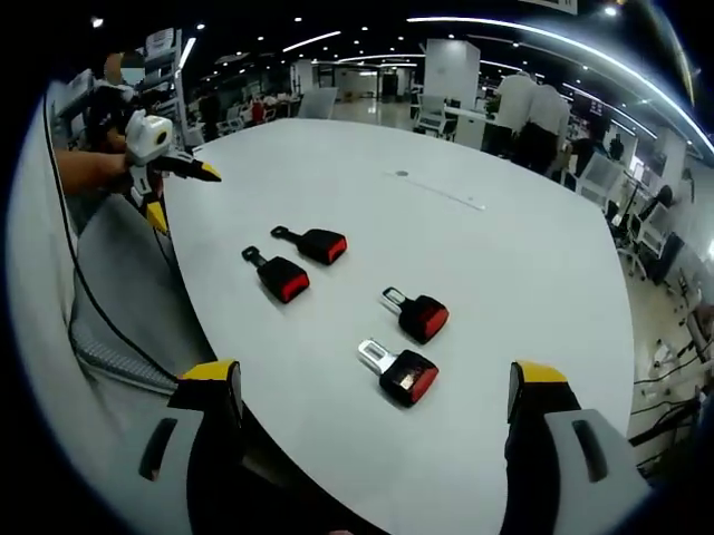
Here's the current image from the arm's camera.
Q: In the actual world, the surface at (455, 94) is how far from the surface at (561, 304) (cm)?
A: 551.3 cm
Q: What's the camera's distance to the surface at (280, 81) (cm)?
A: 410.5 cm
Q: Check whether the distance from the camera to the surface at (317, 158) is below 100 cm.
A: Yes
